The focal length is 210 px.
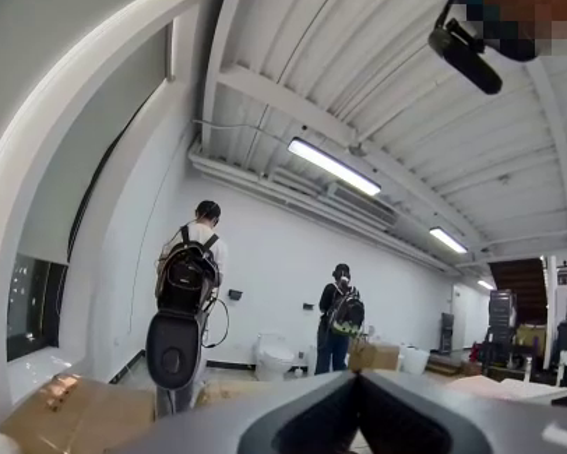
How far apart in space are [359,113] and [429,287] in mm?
4013

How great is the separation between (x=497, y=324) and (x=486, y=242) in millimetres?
1717

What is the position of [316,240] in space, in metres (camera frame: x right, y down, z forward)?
(0.502, 0.212, 3.270)

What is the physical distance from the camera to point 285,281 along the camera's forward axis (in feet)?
9.709

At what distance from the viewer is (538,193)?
1373 mm

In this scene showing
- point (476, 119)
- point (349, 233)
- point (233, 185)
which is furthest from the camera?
point (349, 233)

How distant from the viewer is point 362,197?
278.4 cm

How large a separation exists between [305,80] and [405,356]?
431.3 centimetres

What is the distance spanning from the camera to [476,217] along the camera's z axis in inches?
90.36

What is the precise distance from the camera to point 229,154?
2.987 meters

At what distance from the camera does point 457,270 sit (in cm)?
358.1

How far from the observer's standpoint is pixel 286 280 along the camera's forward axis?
296.5 cm

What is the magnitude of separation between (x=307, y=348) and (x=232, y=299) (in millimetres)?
1285

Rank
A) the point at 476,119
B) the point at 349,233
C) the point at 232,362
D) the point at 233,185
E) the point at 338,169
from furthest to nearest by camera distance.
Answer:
the point at 349,233, the point at 233,185, the point at 232,362, the point at 338,169, the point at 476,119

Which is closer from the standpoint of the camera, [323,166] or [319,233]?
[323,166]

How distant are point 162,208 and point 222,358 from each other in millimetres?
1900

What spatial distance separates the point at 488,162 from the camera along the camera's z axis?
1.540 m

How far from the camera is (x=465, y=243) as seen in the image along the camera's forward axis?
2.805 meters

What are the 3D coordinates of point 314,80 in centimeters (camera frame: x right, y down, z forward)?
(19.1, -125.2, 166.8)

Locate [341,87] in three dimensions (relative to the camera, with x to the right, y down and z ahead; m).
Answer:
(0.416, -1.217, 1.655)

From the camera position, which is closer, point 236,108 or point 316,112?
point 316,112

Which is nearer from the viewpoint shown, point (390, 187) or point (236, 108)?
point (236, 108)

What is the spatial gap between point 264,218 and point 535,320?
5802 millimetres
